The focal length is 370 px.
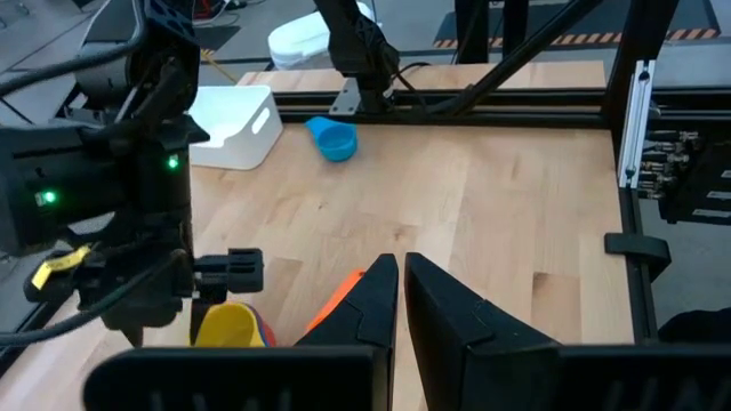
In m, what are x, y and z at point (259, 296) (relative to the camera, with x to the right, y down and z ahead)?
(-0.140, 0.112, 0.474)

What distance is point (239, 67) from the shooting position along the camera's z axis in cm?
279.9

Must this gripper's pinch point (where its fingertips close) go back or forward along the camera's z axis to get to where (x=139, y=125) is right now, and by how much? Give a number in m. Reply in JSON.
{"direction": "forward", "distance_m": 0.135}

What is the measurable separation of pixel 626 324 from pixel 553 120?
30.8 cm

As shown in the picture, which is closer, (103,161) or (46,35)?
(103,161)

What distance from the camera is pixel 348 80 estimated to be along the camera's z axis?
717 millimetres

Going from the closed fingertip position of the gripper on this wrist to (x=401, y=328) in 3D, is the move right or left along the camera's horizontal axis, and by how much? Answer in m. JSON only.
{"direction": "right", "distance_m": 0.026}

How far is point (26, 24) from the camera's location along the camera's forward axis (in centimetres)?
378.1

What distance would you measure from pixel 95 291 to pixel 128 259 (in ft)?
0.118

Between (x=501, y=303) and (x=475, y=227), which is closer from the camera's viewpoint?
(x=501, y=303)

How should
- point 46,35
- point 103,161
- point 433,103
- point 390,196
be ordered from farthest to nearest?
point 46,35
point 433,103
point 390,196
point 103,161

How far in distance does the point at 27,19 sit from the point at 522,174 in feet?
17.709

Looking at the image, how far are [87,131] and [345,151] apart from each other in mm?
376

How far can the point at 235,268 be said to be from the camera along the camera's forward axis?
33.6cm

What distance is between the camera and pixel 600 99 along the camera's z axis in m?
0.543

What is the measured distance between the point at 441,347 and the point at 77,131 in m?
0.269

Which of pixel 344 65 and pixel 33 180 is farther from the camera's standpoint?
pixel 344 65

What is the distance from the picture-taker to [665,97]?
50.4 centimetres

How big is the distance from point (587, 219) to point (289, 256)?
379 millimetres

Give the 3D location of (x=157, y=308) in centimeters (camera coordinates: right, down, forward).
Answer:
(-15.6, 7.4, 27.1)

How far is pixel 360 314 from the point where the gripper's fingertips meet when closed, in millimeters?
43

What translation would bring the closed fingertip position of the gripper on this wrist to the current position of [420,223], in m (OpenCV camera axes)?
(0.059, 0.000, 0.383)

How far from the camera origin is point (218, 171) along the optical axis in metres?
0.661

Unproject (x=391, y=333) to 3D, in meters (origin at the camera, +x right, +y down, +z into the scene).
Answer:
(0.004, 0.021, 0.063)

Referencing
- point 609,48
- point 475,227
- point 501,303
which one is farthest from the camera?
point 609,48

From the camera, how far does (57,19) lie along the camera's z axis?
3.792 m

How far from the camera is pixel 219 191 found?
627 mm
